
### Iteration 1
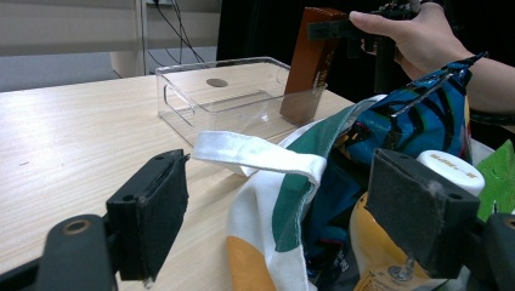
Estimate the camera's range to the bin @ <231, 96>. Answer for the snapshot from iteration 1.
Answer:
That's 54.0 cm.

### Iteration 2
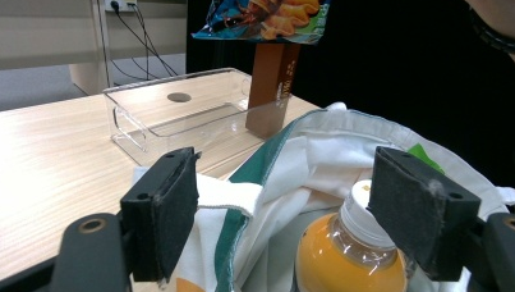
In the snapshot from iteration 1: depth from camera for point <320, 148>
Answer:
Depth: 20.8 cm.
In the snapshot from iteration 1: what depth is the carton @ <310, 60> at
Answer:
I'd estimate 42.2 cm.

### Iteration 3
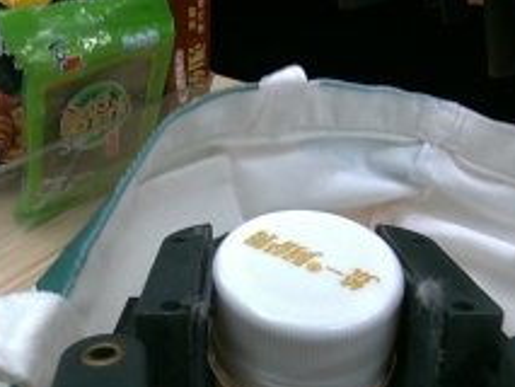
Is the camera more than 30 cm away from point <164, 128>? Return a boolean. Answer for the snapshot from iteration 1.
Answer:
True
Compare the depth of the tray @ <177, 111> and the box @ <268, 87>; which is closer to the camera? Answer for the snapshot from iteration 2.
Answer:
The box, I think.
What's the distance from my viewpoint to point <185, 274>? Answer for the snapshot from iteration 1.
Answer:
Roughly 22.5 cm from the viewpoint.
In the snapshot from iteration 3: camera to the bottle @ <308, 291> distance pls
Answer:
Roughly 7.9 cm.
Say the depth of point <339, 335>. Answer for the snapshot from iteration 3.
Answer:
Point <339, 335> sits about 7.3 cm away.
